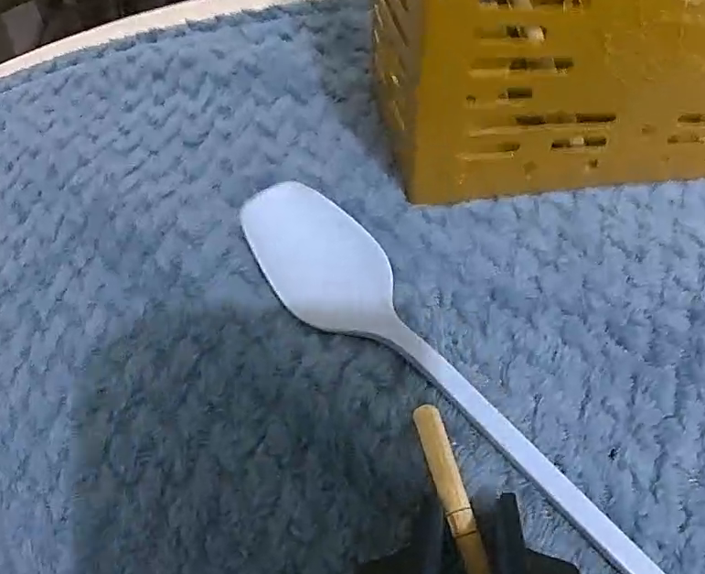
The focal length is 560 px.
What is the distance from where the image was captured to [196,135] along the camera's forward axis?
0.687ft

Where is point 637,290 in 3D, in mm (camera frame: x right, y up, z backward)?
(86, 1, -157)

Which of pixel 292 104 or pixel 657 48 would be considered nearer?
pixel 657 48

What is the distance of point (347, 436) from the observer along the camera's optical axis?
138mm

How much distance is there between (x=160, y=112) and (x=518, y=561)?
0.699ft

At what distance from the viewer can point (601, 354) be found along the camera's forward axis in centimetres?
14.5

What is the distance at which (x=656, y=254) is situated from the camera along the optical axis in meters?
0.17

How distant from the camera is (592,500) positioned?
0.401 ft

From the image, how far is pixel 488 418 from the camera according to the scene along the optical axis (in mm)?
136

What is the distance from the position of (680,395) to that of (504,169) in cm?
8.7

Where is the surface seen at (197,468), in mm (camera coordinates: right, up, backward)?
(-41, -45, -136)

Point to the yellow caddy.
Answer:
[612, 12]

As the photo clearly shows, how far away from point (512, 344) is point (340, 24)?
180 millimetres

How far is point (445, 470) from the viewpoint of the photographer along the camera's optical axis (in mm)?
125

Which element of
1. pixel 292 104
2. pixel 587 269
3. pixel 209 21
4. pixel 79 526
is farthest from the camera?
pixel 209 21

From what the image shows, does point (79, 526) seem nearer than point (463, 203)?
Yes

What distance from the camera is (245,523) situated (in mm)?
128

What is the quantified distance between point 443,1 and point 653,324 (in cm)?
10.8
